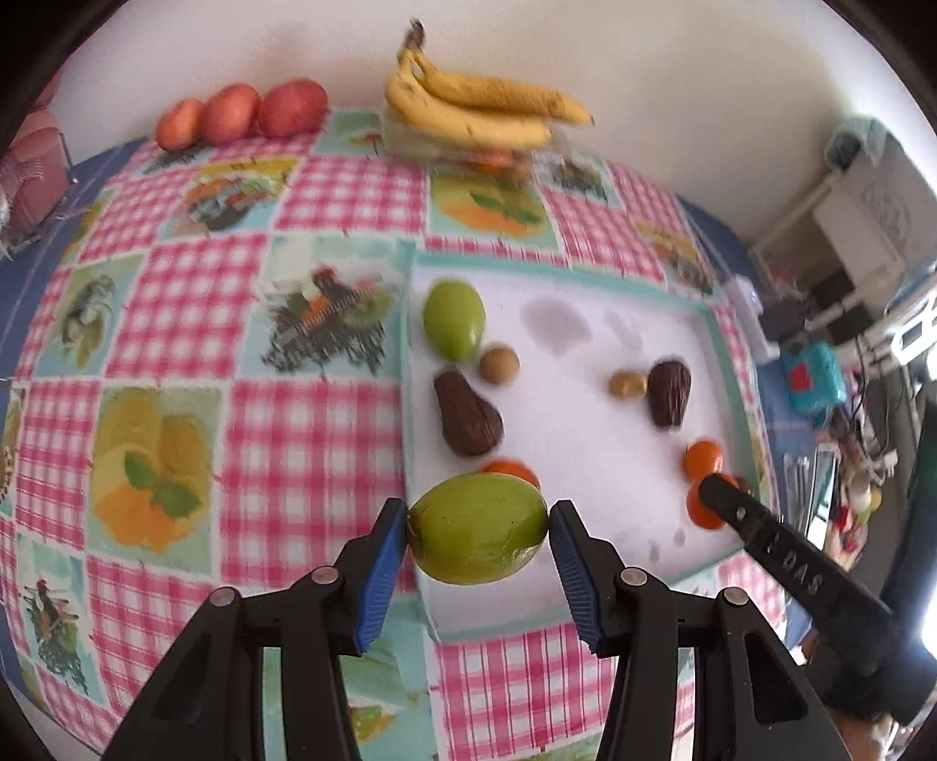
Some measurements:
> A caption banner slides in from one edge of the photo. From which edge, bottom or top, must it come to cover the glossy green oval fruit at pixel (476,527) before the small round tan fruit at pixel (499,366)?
Bottom.
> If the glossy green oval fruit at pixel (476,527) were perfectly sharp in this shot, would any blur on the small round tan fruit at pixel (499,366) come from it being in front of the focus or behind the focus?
Behind the focus.
